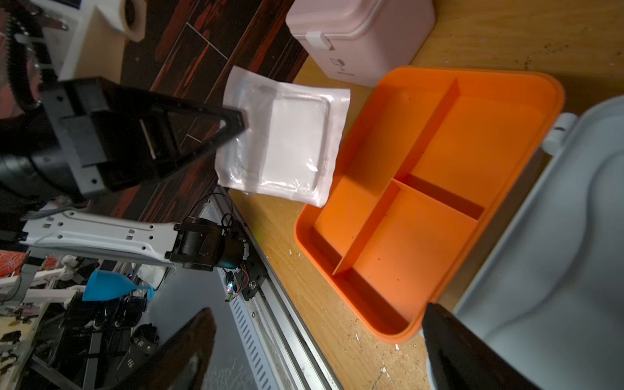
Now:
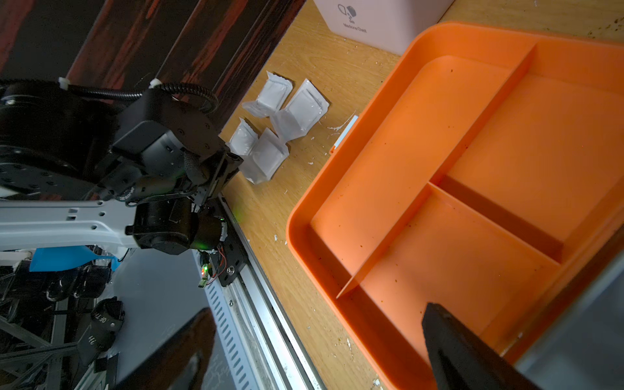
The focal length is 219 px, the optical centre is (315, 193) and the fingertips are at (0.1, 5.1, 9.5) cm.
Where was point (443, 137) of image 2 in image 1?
[404, 146]
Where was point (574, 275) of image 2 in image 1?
[485, 227]
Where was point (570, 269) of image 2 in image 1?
[482, 223]
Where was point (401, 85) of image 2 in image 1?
[373, 113]
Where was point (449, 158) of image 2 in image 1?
[406, 160]
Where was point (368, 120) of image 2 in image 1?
[351, 140]
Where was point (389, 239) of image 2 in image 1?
[370, 226]
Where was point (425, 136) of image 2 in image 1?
[393, 147]
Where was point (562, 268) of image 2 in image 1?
[477, 223]
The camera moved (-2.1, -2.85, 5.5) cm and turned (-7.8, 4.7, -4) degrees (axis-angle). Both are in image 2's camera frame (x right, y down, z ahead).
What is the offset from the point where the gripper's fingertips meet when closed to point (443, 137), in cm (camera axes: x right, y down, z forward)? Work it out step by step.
In image 1: (404, 146)
Lens distortion: small
Corrected for the turn = (404, 146) rotated by (7.8, -4.7, 4) degrees = (391, 122)
Disparity in x = 391 - 443 = -52 px
Pixels from centre = 391 - 315 = 76 px
Depth = (focal length * move right - pixels from centre * move ahead) / disparity = (219 * (-2.1) - 76 * 5.5) / (-52) = (-459.9 - 418) / (-52) = -877.9 / (-52) = 16.9 cm
Right of the camera: about 9.9 cm
Down from the camera: about -4.1 cm
Offset = (right, down, depth) - fingertips = (9.9, -4.1, 16.9) - (0.1, 5.1, 9.5) = (9.8, -9.2, 7.4) cm
Between the fingers? no
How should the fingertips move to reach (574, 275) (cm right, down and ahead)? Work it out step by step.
In image 1: (485, 227)
Lens distortion: small
Corrected for the turn = (485, 227) rotated by (7.8, -4.7, 4) degrees = (454, 206)
Disparity in x = 454 - 574 = -120 px
Pixels from centre = 454 - 315 = 139 px
Depth = (focal length * move right - pixels from centre * move ahead) / disparity = (219 * (-2.1) - 139 * 5.5) / (-120) = (-459.9 - 764.5) / (-120) = -1224.4 / (-120) = 10.2 cm
Right of the camera: about 12.1 cm
Down from the camera: about 3.6 cm
Offset = (right, down, depth) - fingertips = (12.1, 3.6, 10.2) - (0.1, 5.1, 9.5) = (12.0, -1.5, 0.7) cm
Between the fingers? no
